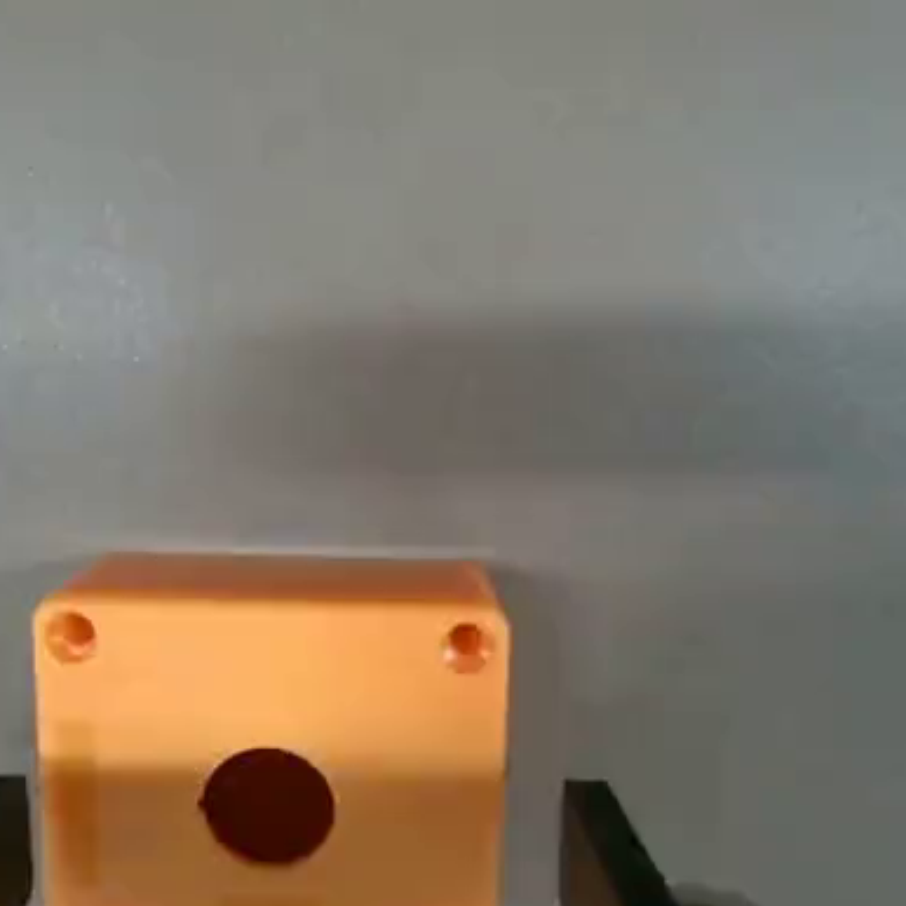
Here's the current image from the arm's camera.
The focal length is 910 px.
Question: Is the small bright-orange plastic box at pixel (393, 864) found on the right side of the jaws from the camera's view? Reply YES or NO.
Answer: YES.

